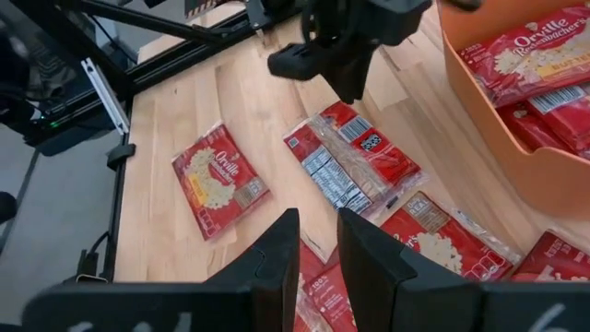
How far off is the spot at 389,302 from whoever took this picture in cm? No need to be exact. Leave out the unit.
7

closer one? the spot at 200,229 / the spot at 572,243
spot at 572,243

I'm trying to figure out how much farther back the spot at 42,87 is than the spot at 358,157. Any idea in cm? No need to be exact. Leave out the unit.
94

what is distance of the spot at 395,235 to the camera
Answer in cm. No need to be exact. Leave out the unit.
29

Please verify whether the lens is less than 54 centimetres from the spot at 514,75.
yes

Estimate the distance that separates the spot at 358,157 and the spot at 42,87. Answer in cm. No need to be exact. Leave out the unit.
154

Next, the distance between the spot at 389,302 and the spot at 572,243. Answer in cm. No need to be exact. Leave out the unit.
29

